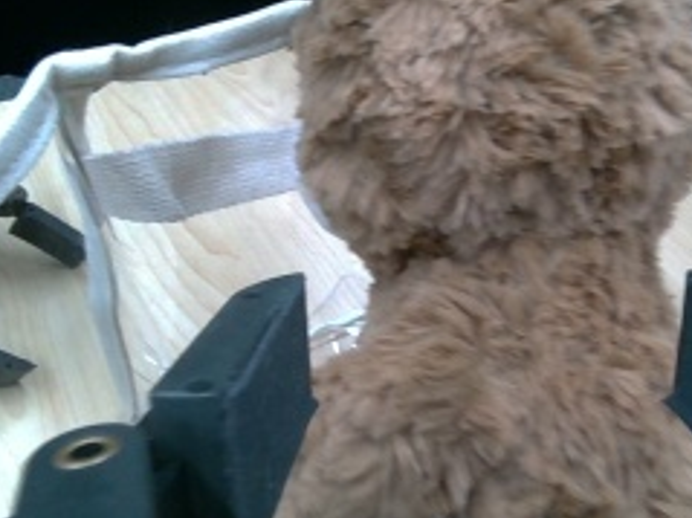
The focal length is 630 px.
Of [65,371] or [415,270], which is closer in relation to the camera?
[415,270]

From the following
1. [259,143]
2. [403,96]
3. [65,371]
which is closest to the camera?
[403,96]

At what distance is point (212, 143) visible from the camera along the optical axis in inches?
8.58

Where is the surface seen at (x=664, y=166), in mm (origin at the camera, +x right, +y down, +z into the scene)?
(84, -25, 156)

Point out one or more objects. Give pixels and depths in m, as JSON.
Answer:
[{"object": "teddy bear", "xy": [496, 143], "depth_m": 0.140}]

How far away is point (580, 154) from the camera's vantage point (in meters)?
0.140

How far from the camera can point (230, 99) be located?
0.523 metres

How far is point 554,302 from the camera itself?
5.95 inches

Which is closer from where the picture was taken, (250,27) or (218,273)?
(250,27)

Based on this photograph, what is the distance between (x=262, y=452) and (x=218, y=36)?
0.450 feet

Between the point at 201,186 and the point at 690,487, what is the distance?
171 millimetres

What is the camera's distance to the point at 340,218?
168 mm

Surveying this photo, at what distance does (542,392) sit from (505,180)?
0.167 feet

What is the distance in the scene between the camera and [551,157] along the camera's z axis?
0.460 ft

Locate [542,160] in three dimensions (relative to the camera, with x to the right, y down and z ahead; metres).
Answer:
(0.046, -0.023, 0.141)

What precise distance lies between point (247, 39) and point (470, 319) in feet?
0.345

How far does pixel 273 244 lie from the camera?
0.408 meters

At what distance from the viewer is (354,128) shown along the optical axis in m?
0.151
